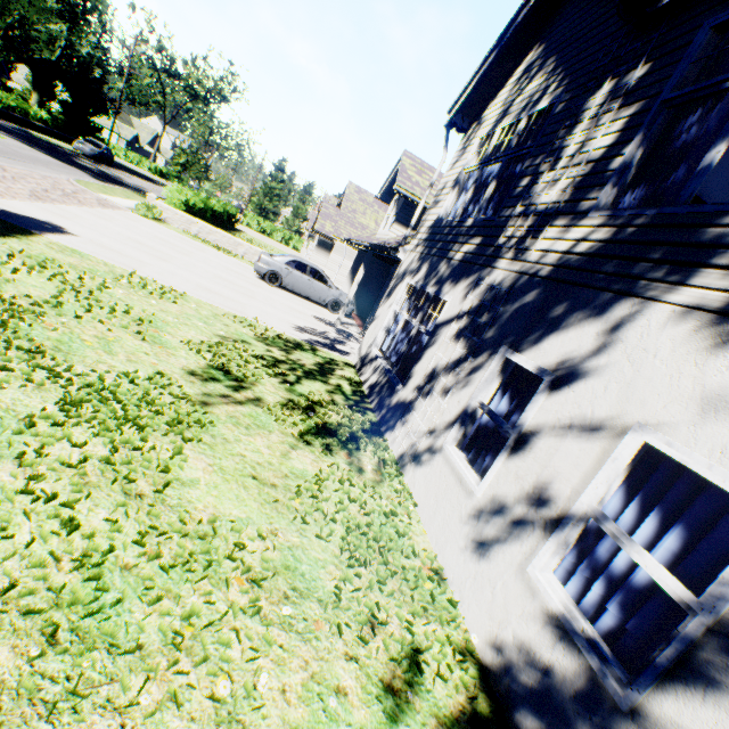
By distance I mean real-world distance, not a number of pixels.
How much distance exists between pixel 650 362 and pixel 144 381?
5699 mm

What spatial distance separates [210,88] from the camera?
6147 centimetres

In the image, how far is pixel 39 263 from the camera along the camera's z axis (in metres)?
6.82

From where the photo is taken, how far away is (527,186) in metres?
5.65

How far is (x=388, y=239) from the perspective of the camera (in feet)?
42.4

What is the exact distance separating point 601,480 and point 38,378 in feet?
18.8

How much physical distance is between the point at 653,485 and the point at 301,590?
9.94 ft

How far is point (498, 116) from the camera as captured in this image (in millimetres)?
7723

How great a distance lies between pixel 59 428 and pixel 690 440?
5354 mm

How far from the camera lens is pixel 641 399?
115 inches

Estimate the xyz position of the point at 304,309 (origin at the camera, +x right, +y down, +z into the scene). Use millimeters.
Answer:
(-2433, -2247, 14828)

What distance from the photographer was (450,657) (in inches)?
128

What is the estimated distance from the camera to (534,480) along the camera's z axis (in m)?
3.56

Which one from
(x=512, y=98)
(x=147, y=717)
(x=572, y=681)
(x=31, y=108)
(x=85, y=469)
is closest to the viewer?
(x=147, y=717)

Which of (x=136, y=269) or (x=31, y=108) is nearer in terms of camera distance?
(x=136, y=269)

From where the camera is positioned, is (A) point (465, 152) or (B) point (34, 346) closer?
(B) point (34, 346)

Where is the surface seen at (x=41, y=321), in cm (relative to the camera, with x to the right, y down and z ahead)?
(-456, -60, 515)

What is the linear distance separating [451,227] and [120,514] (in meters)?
7.45

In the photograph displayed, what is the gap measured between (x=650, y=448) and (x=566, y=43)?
7.03 meters

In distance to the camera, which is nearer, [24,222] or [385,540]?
[385,540]

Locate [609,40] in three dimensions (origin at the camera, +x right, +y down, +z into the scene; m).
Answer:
(3.41, -4.50, 5.06)

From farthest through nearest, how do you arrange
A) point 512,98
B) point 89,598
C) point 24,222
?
point 24,222
point 512,98
point 89,598

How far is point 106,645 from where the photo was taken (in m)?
2.23
